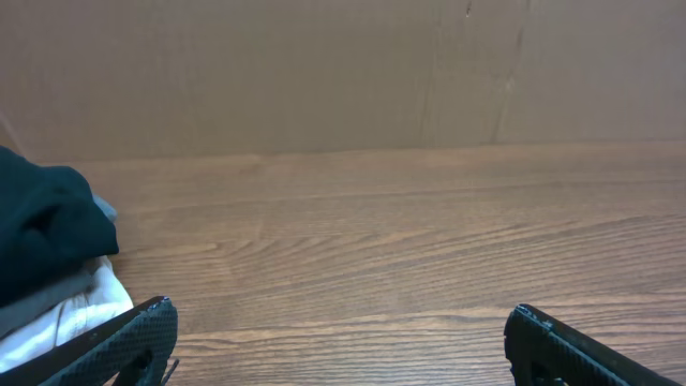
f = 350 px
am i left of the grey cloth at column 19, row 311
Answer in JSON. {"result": false}
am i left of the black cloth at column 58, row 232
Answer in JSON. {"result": false}
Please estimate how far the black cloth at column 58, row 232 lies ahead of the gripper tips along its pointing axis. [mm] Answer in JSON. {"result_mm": 130}
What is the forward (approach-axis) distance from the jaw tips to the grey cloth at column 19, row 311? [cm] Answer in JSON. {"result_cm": 10.5}
